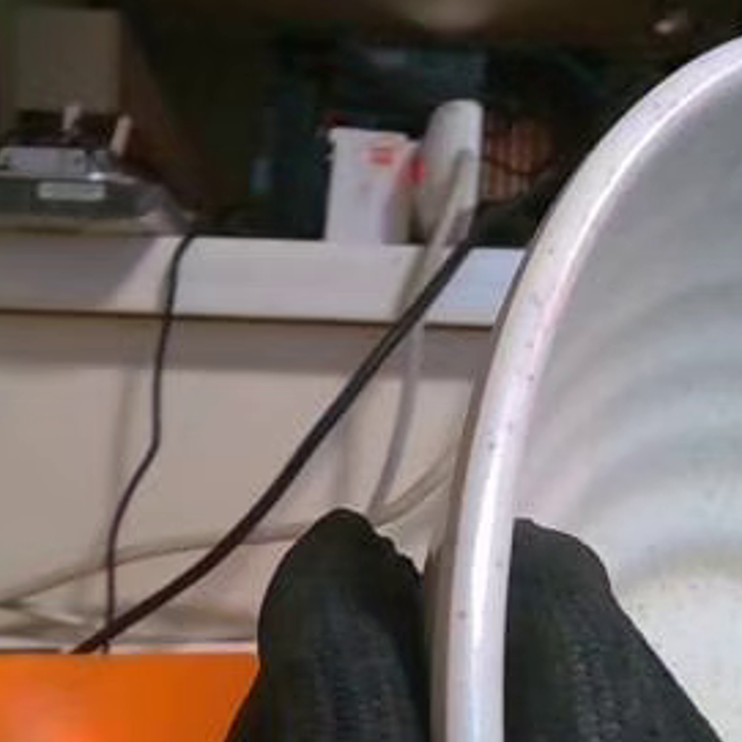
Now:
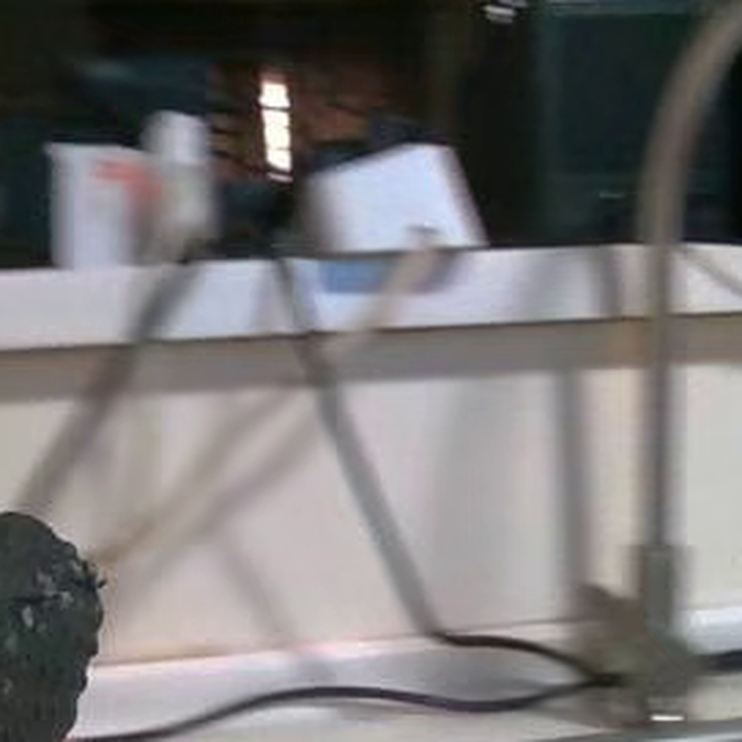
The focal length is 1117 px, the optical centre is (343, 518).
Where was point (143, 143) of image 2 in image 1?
[427, 129]
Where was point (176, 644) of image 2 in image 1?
hidden
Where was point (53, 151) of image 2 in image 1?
[332, 135]
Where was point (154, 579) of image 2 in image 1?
hidden
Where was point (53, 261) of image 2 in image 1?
[325, 237]
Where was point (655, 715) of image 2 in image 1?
out of view
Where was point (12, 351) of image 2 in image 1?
[278, 321]
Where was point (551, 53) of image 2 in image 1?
out of view
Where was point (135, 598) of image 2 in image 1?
hidden
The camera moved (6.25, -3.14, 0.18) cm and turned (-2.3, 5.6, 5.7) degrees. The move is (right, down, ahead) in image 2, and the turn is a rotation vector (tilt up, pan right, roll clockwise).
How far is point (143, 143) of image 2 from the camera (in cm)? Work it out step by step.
In image 1: (427, 129)
Lens distortion: small
Corrected for the turn = (427, 129) rotated by (2.3, -5.6, -5.7) degrees = (276, 77)
Shift in x = 276 - 143 = 133 px
Pixels from centre = 276 - 343 = -67 px
Depth = (focal length · move right - pixels from centre · move ahead) / shift = (1117 · 6.25 - (-67) · 0.18) / 133 = (6981.25 - (-12.06)) / 133 = 6993.31 / 133 = 52.6 cm
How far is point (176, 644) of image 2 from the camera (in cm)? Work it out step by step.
In image 1: hidden, so can't triangulate
Estimated depth ≈ 57.0 cm
